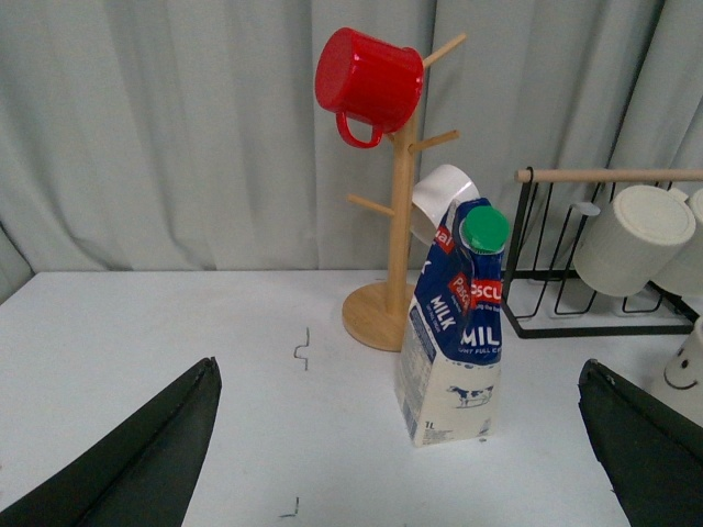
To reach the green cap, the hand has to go right.
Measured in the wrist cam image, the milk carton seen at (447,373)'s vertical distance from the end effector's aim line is 15.2 cm down.
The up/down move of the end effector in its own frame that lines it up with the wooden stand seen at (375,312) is 22.9 cm down.
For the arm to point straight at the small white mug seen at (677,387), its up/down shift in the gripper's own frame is 20.4 cm down.
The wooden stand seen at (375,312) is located 41.2 cm from the end effector's fingertips.
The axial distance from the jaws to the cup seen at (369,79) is 29.3 cm.
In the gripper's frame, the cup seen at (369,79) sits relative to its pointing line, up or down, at 2.8 cm up.
